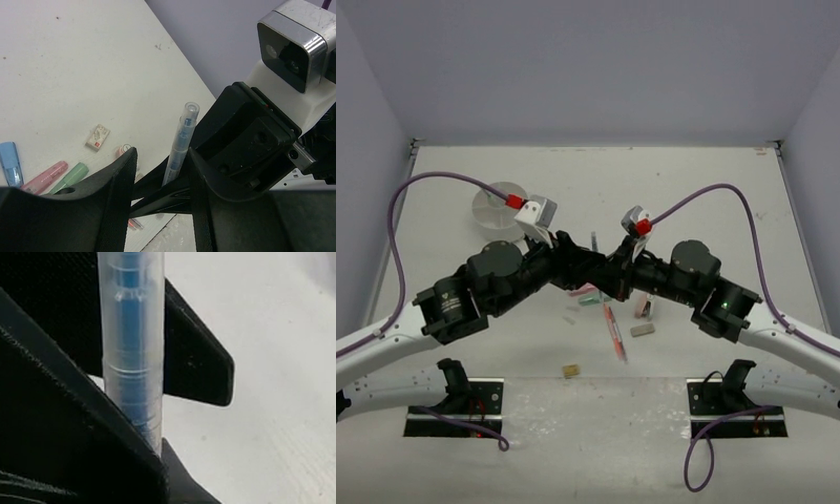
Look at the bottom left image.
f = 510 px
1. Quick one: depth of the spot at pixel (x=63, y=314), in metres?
0.124 metres
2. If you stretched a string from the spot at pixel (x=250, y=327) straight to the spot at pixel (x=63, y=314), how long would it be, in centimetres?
40.7 centimetres
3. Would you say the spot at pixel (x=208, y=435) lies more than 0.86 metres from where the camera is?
Nope
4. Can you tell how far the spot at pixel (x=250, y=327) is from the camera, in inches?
20.3 inches
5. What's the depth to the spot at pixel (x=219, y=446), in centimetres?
45.4 centimetres
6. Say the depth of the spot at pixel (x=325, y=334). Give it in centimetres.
48.2 centimetres
